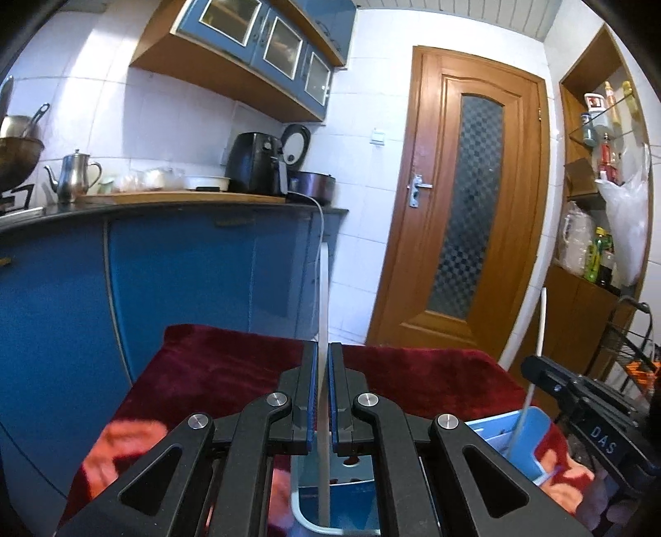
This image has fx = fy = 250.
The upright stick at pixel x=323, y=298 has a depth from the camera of 0.14 meters.
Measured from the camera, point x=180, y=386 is 0.25 meters away.
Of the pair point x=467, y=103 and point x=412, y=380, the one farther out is point x=467, y=103.
